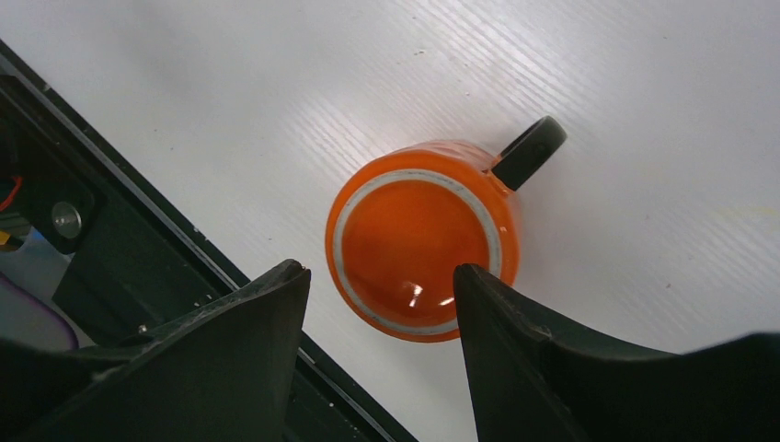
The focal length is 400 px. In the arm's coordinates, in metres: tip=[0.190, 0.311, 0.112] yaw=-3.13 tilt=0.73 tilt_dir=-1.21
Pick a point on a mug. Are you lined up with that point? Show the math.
Mug: pixel (423, 218)
Where the gripper would land if it went straight down: (392, 256)
Offset right in the picture ≈ 0.013 m
Offset up in the picture ≈ 0.017 m
Picture right, in the arm's axes = (cos(yaw), sin(yaw)) = (cos(-3.13), sin(-3.13)) = (-1.000, -0.012)
Picture up, in the arm's axes = (-sin(yaw), cos(yaw)) = (0.012, -1.000)
Move = offset right × picture right + offset up × picture up = 0.013 × (-1.000, -0.012) + 0.017 × (0.012, -1.000) = (-0.013, -0.017) m
Goal = tip + move = (0.190, 0.311) + (-0.013, -0.017) = (0.177, 0.294) m
Length of the move = √((-0.013)² + (-0.017)²) = 0.021 m
Lined up (within 0.02 m)? 0.021 ≥ 0.02, so no
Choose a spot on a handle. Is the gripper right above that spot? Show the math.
Handle: pixel (529, 151)
Where the gripper would land if it went straight down: (392, 256)
Offset right in the picture ≈ 0.052 m
Offset up in the picture ≈ 0.043 m
Picture right, in the arm's axes = (cos(yaw), sin(yaw)) = (cos(-3.13), sin(-3.13)) = (-1.000, -0.012)
Picture up, in the arm's axes = (-sin(yaw), cos(yaw)) = (0.012, -1.000)
Move = offset right × picture right + offset up × picture up = 0.052 × (-1.000, -0.012) + 0.043 × (0.012, -1.000) = (-0.051, -0.044) m
Goal = tip + move = (0.190, 0.311) + (-0.051, -0.044) = (0.139, 0.267) m
Length of the move = √((-0.051)² + (-0.044)²) = 0.067 m
Lined up (within 0.02 m)? 0.067 ≥ 0.02, so no
